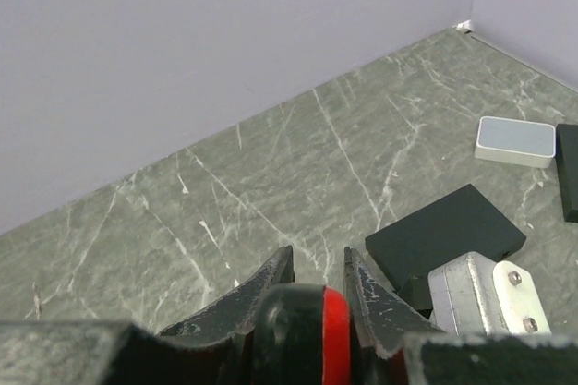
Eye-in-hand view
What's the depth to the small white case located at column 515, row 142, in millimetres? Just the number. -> 556
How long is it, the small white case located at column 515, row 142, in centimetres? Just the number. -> 10
